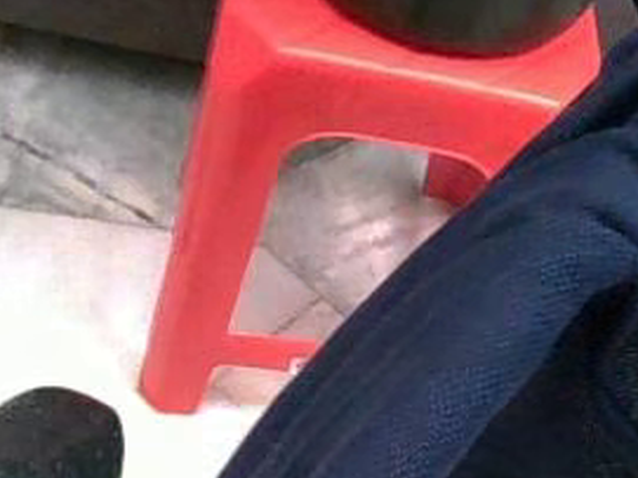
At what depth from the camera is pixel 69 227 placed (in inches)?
37.75

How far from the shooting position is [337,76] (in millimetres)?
628

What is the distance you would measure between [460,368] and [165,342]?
0.738 metres

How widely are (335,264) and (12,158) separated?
344mm

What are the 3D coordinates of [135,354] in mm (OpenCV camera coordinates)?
(-171, 109, 890)

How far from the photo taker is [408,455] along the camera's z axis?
0.088m

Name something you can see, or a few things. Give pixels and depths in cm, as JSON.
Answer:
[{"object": "navy sleeve", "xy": [377, 415], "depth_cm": 9.3}]

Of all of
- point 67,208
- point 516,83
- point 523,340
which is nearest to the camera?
point 523,340

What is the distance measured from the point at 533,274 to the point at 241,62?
551 millimetres

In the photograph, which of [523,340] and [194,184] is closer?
[523,340]

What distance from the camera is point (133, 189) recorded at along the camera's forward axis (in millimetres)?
1000

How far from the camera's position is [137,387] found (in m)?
0.870

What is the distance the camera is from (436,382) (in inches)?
3.64

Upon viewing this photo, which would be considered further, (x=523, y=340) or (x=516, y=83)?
(x=516, y=83)

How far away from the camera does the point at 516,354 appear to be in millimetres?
95

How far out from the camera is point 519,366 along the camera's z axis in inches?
3.76

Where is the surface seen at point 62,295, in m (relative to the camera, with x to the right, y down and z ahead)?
(-0.242, 0.055, 0.910)

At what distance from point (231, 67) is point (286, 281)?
37.6cm
